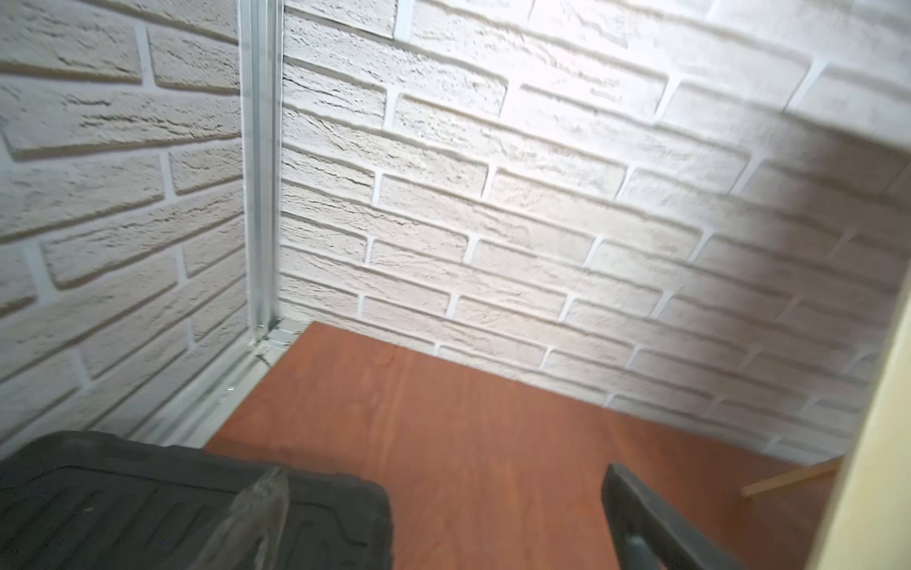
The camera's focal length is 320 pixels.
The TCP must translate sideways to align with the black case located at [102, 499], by 23.0 centimetres to the left.
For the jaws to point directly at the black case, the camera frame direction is down.
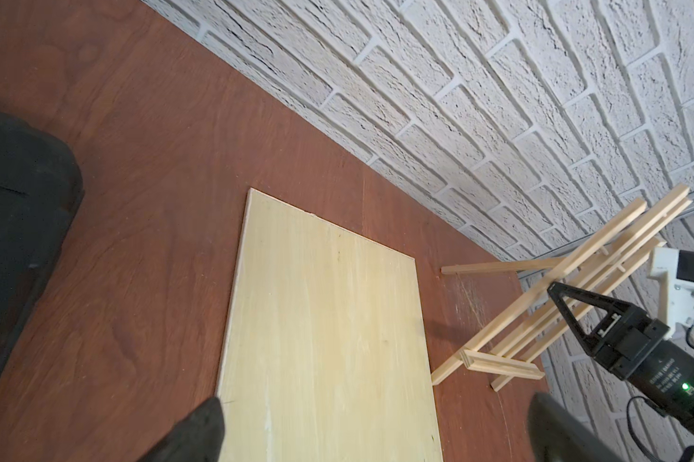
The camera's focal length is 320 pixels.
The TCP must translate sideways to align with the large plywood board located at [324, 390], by 5.9 centimetres to the left.
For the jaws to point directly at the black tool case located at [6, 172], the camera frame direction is up.
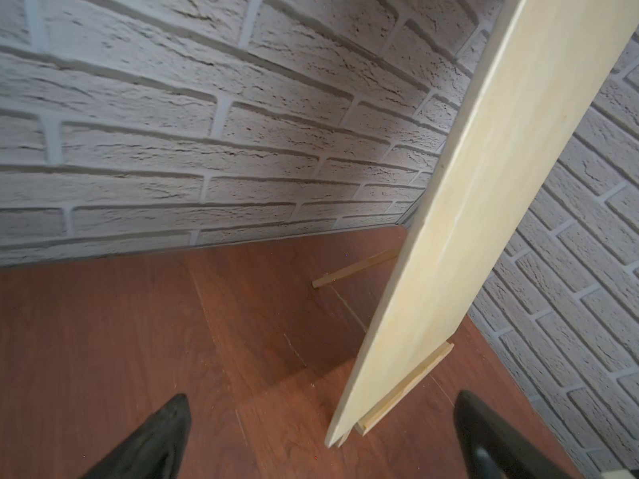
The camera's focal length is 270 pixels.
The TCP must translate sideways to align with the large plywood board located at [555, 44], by 13.4 centimetres to the right.
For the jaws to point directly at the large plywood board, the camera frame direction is up.
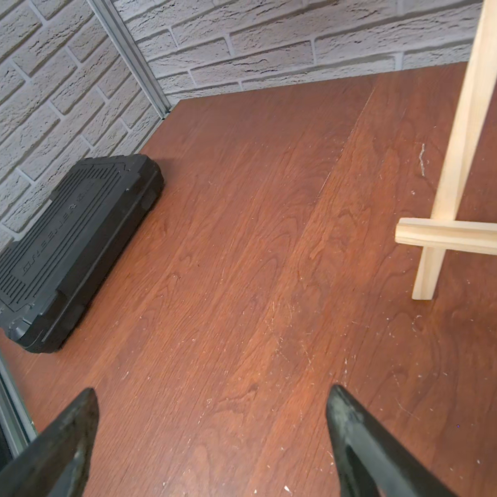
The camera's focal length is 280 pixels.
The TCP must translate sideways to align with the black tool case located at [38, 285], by 28.3 centimetres to the left.
